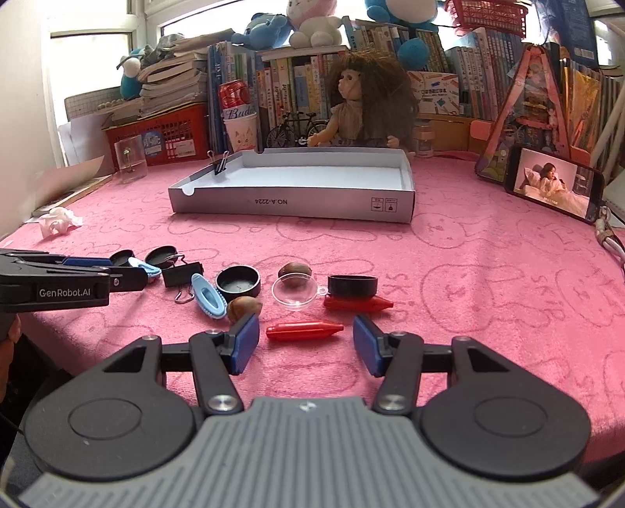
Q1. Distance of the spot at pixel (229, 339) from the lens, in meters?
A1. As far as I can tell, the spot at pixel (229, 339) is 0.101 m from the camera.

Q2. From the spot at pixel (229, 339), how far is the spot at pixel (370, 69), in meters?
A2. The 3D distance between the spot at pixel (229, 339) and the spot at pixel (370, 69) comes to 0.518 m.

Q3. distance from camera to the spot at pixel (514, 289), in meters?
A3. The spot at pixel (514, 289) sits 0.189 m from the camera.

